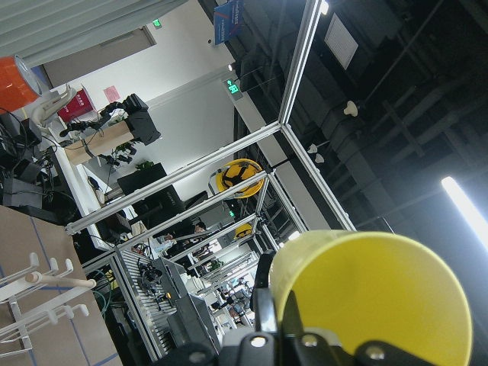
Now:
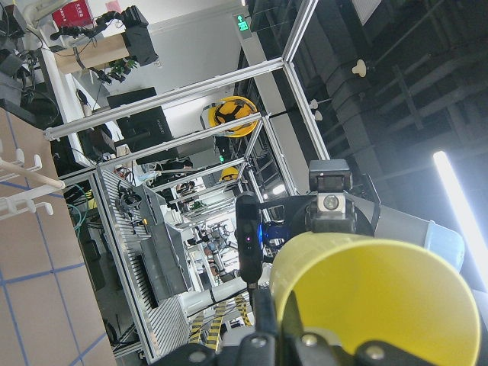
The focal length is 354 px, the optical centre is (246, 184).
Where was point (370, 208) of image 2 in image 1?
hidden
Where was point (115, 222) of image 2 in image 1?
[140, 301]
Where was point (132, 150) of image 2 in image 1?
[147, 226]
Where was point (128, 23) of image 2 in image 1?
[130, 110]
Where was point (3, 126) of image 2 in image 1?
[29, 231]
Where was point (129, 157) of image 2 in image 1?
[145, 234]
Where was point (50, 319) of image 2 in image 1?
out of view
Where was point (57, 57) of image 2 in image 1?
[67, 151]
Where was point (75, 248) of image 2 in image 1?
[108, 339]
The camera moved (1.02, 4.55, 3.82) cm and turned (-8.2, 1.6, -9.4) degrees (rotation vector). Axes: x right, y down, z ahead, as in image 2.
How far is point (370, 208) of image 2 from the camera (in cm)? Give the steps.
In image 1: hidden, so can't triangulate
Estimated depth ≈ 41.7 cm
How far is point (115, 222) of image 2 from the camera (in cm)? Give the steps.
In image 1: (140, 301)
Lens distortion: small
Without the rotation = (140, 301) rotated by (8.2, -1.6, 9.4) degrees = (120, 229)
Disparity in y = 229 - 222 = 7 px, too small to triangulate
Estimated depth ≈ 178.9 cm
